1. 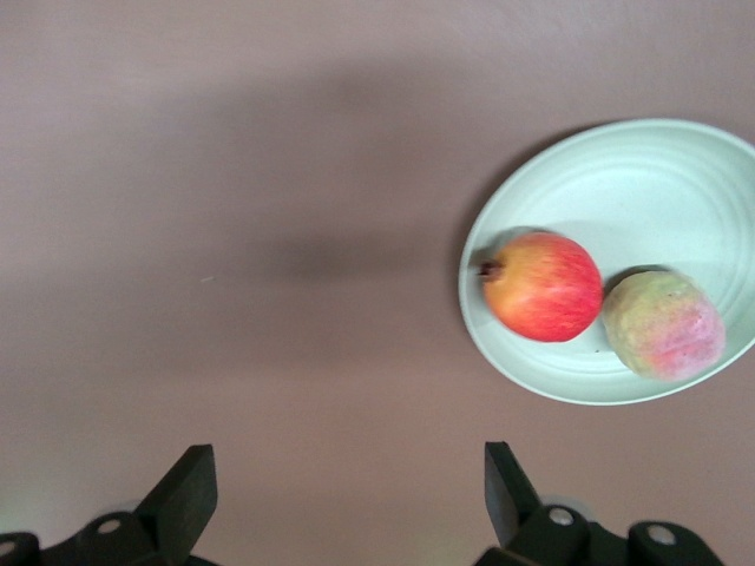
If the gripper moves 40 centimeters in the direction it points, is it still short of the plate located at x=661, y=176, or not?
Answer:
No
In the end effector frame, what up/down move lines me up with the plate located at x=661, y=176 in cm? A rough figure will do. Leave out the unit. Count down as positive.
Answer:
-12
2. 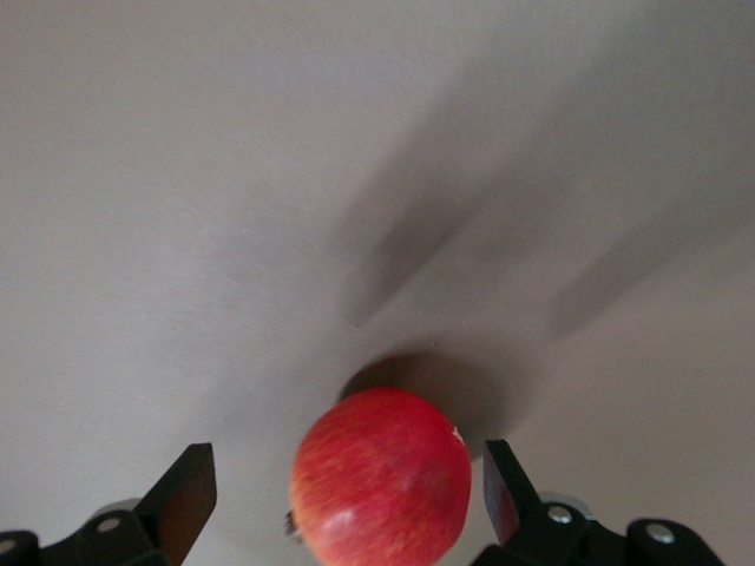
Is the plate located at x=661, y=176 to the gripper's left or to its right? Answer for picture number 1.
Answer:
right
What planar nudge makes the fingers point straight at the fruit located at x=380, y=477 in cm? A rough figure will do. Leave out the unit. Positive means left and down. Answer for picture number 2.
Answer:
-1, 1
